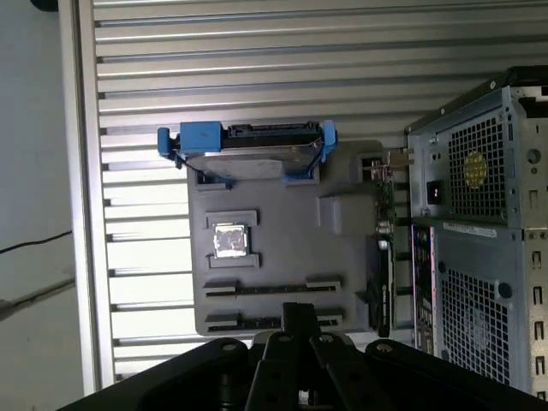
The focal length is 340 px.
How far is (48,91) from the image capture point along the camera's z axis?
1.15m

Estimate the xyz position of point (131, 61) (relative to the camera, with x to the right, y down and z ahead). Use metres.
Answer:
(-0.160, -0.166, 0.375)

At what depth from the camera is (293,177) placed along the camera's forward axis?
13.74 inches

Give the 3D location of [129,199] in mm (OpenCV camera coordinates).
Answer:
(-162, -11, 376)

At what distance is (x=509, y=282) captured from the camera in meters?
0.22

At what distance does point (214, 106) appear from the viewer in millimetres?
376

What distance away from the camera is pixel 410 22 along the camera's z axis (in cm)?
37.7

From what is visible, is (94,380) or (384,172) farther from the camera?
(94,380)

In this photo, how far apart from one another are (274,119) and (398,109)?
0.14 metres

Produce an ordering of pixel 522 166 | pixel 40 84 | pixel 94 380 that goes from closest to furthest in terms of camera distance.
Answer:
pixel 522 166 < pixel 94 380 < pixel 40 84

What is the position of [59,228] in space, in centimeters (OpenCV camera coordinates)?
(-74.0, 6.4, 115.2)

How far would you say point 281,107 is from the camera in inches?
14.83

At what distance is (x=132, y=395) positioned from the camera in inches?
3.20

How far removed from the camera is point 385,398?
77 millimetres

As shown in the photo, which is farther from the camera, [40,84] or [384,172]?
[40,84]

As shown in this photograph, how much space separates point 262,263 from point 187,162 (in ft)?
0.53

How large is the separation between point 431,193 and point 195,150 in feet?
0.82

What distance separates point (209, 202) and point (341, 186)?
14.5 centimetres

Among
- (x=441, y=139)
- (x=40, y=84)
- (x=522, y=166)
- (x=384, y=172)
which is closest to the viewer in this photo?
(x=522, y=166)

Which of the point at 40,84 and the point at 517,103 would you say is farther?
the point at 40,84

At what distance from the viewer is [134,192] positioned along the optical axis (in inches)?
14.79

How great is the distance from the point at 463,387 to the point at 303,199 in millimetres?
290

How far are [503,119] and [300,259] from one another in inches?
8.83
